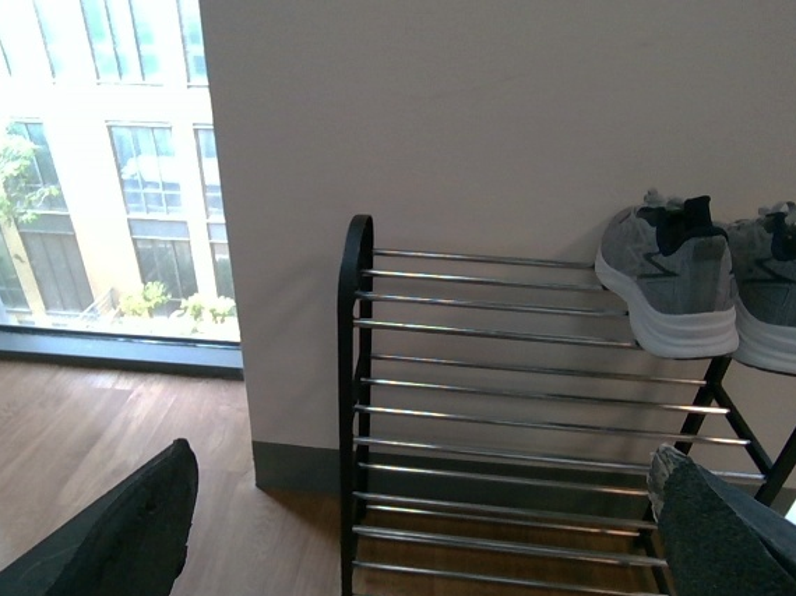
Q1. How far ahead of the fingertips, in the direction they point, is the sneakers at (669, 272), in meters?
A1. 0.350 meters

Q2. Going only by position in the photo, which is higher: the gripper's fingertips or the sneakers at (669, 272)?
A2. the sneakers at (669, 272)

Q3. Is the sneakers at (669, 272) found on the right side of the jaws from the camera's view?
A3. yes

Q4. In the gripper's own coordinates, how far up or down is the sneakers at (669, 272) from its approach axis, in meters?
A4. 0.111 meters down

